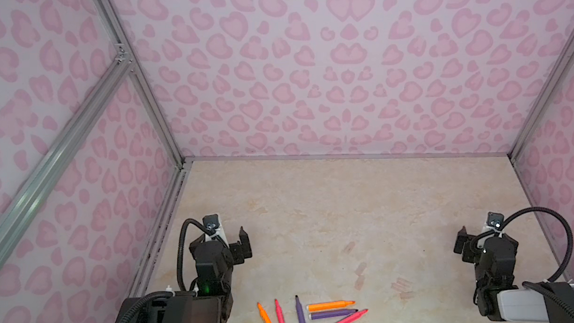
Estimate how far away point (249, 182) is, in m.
1.18
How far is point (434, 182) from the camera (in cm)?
117.3
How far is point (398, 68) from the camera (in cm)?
102.0
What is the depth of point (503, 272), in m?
0.72
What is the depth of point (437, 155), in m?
1.26
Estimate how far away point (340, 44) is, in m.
0.97
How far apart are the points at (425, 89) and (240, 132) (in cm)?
60.9
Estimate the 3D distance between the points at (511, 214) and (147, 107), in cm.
103.8
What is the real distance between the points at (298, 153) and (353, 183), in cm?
24.3
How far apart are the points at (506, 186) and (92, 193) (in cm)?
119.4
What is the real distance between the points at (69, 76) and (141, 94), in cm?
26.5
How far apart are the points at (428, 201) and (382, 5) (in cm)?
57.9
